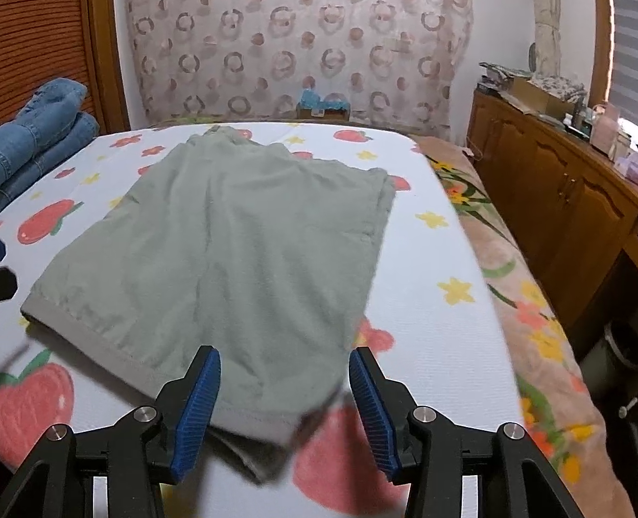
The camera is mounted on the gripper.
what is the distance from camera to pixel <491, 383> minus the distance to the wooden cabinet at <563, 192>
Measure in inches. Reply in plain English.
About -38.2 inches.

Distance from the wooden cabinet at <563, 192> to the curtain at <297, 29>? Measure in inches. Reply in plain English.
I get 69.6 inches.

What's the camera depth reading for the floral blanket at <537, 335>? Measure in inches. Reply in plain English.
The floral blanket at <537, 335> sits about 20.5 inches away.

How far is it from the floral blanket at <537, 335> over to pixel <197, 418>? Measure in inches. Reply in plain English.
Roughly 25.2 inches in a straight line.

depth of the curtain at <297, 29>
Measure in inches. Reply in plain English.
I'd say 68.7 inches.

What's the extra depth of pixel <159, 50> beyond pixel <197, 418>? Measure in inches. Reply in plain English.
68.5 inches more distance.

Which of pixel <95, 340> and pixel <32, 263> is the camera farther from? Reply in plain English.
Farther: pixel <32, 263>

